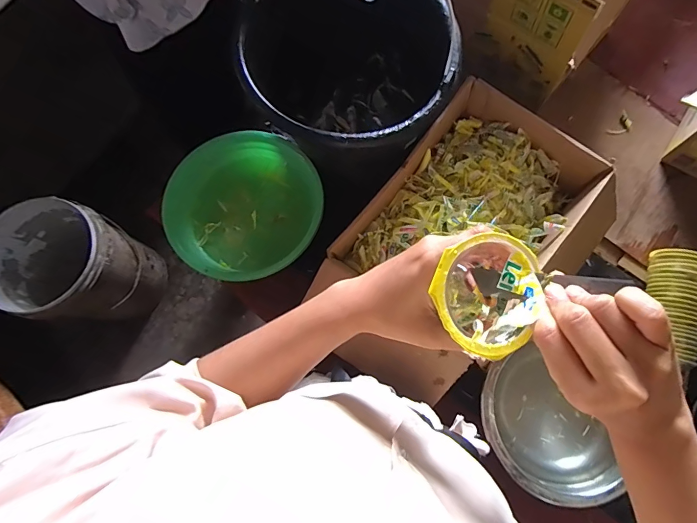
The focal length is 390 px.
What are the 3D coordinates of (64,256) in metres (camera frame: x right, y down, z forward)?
(-0.821, -0.014, 1.235)

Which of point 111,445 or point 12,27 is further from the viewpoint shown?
point 12,27

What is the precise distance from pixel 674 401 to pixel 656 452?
33 millimetres

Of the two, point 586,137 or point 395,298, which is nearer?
point 395,298

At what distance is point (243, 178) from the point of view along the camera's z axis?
0.659 m

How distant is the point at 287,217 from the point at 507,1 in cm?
45.6

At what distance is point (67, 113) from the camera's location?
1.215m

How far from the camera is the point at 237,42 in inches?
19.69

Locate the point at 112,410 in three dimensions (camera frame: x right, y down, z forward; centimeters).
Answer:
(-15.7, 10.0, 28.1)

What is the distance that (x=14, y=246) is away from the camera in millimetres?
1139

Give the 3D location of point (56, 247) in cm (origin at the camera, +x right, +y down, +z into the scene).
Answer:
(-84.7, -4.2, 124.3)

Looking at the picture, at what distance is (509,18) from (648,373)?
0.567 m

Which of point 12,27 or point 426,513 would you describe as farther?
point 12,27

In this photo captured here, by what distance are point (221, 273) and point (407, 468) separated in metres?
0.407

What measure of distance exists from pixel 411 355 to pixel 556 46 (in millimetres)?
489

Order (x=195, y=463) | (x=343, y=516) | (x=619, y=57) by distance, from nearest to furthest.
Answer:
(x=343, y=516), (x=195, y=463), (x=619, y=57)

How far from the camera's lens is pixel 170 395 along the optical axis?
312 millimetres

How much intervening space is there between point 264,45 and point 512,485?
0.678 meters

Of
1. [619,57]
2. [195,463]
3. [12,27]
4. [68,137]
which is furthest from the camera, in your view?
[68,137]

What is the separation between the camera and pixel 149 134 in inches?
55.32

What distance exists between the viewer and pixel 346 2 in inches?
22.85

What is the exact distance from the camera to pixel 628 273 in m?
0.595

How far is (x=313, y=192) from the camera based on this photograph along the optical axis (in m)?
0.609
